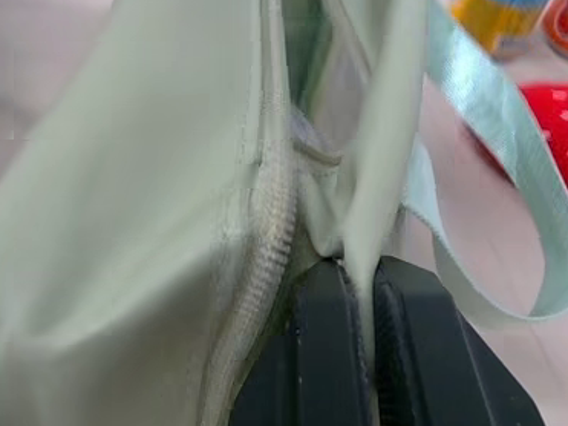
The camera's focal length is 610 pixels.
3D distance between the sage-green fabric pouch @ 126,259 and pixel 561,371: 24 centimetres
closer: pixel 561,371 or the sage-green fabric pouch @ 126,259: The sage-green fabric pouch @ 126,259
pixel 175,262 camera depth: 9 centimetres
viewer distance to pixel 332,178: 10 centimetres
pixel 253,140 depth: 10 centimetres
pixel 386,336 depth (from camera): 7 centimetres
